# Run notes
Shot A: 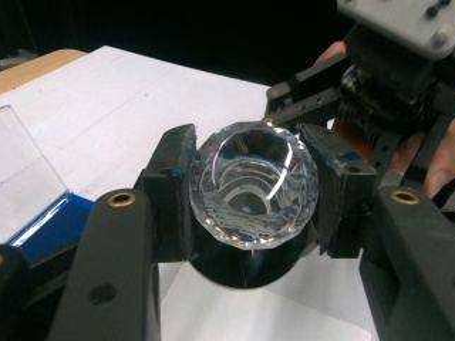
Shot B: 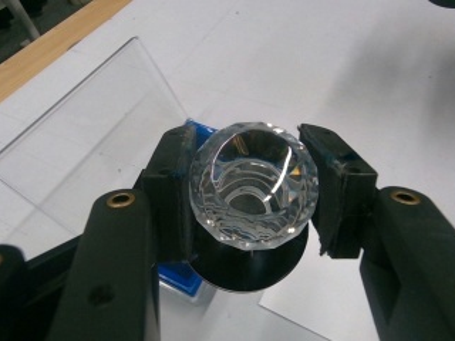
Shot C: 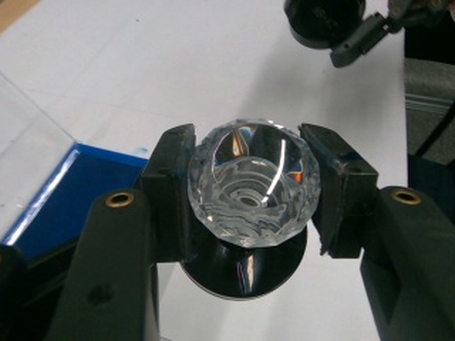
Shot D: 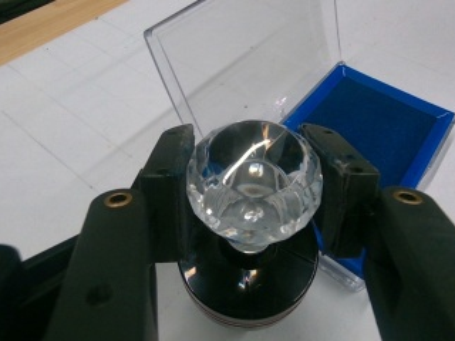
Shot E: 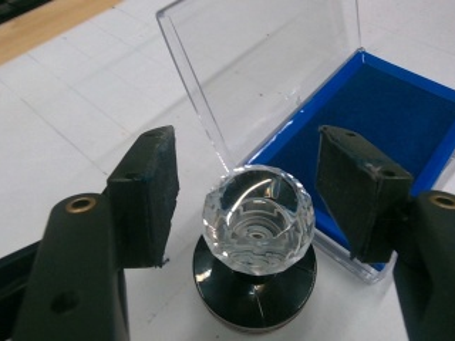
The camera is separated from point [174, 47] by 12.6 cm.
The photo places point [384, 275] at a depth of 14.5 cm.
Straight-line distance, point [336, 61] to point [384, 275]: 16.1 cm.
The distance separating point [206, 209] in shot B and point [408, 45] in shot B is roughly 37.8 cm.
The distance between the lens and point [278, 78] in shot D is 23.2 cm.
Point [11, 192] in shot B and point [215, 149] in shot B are 25.4 cm apart.
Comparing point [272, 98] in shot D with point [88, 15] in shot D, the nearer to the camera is point [272, 98] in shot D.
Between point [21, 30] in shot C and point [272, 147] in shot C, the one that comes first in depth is point [272, 147] in shot C.
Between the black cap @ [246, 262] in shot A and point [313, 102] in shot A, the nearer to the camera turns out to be the black cap @ [246, 262] in shot A.
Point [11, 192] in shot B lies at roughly 26.9 cm from the camera.
